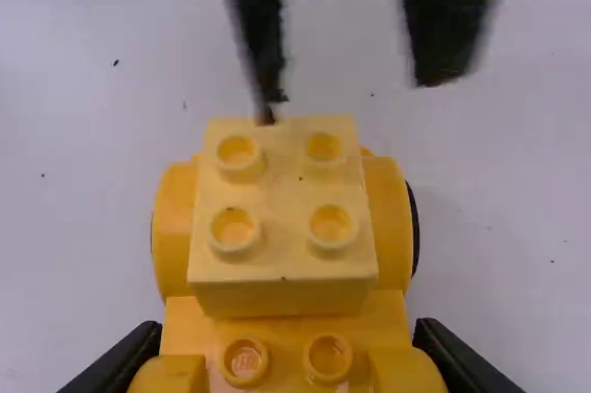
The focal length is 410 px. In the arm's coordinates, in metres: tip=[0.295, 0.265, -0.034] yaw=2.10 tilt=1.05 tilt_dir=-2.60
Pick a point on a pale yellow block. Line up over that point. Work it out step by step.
Pale yellow block: pixel (282, 184)
Going straight down, the gripper lands at: (295, 344)
Offset right in the picture ~ -0.001 m
Offset up in the picture ~ 0.020 m
Picture right, in the arm's axes = (cos(yaw), sin(yaw)) = (cos(2.10), sin(2.10)) = (-0.505, 0.863)
Picture up, in the arm's axes = (-sin(yaw), cos(yaw)) = (-0.863, -0.505)
Move = offset right * picture right + offset up * picture up = -0.001 * (-0.505, 0.863) + 0.020 * (-0.863, -0.505) = (-0.017, -0.011) m
New position = tip + move = (0.295, 0.265) + (-0.017, -0.011) = (0.278, 0.254) m
Length of the move = sqrt((-0.017)**2 + (-0.011)**2) = 0.02025 m
Lined up to begin with (within 0.02 m)? 0.02025 >= 0.02, so no
